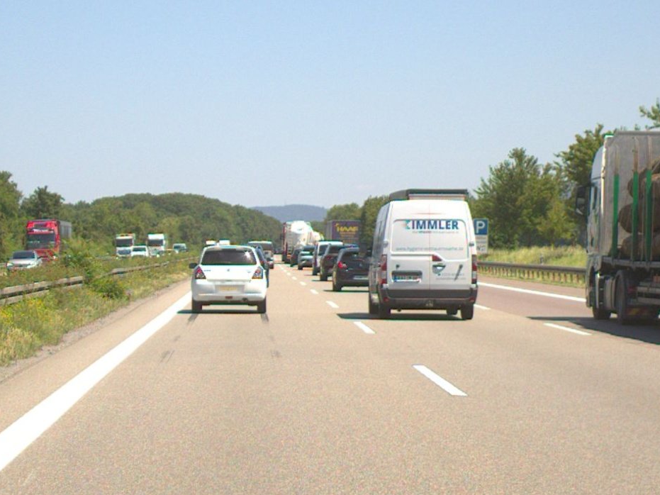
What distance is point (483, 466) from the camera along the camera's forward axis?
16.6m

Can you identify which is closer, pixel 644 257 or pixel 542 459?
pixel 542 459

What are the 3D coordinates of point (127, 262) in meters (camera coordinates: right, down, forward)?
(-6.01, 0.42, 71.80)

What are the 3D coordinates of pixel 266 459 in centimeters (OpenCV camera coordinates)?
(-45, 148, 1710)

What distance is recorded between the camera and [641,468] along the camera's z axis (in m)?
16.7

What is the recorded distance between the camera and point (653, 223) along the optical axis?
4861 centimetres

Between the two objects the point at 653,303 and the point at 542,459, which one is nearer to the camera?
the point at 542,459

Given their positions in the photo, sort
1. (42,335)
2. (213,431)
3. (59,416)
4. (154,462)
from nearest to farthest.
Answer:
(154,462) → (213,431) → (59,416) → (42,335)

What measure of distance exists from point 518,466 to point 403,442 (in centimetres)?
213

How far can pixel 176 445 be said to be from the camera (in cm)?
1836

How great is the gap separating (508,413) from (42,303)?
2291 centimetres

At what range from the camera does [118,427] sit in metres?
20.0

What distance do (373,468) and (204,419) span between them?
184 inches

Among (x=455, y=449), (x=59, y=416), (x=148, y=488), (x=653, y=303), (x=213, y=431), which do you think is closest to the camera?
(x=148, y=488)

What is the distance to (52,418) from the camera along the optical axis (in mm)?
20963

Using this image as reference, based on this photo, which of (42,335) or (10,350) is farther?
(42,335)

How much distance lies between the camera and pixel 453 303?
49.0 meters

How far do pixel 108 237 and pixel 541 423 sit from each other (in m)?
42.6

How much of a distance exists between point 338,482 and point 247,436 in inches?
143

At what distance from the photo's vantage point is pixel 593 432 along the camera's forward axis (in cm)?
1996

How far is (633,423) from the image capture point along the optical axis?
20846mm

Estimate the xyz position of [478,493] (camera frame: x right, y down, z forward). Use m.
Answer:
(0.91, 1.50, 14.89)

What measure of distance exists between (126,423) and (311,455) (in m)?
3.05
